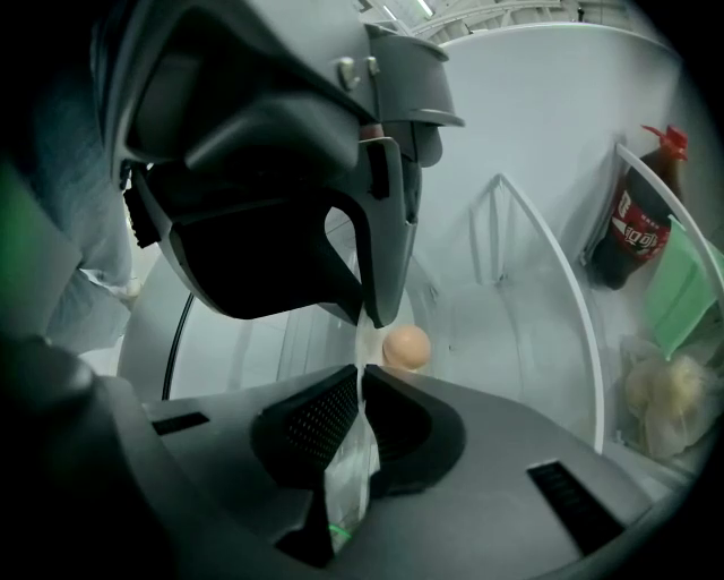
**Question:** Estimate the camera's range to the egg at <406, 346>. Give it in centimeters.
**Answer:** about 13.0 cm

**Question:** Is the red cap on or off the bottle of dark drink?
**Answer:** The red cap is on the bottle.

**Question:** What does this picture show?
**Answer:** A gripper holds a piece of clear plastic in front of what looks like an open refrigerator door, with a round tan egg-like object, a cola bottle, a green item and a plastic bag with pale contents in view.

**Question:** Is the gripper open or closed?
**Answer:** Nearly closed, on a clear plastic bag

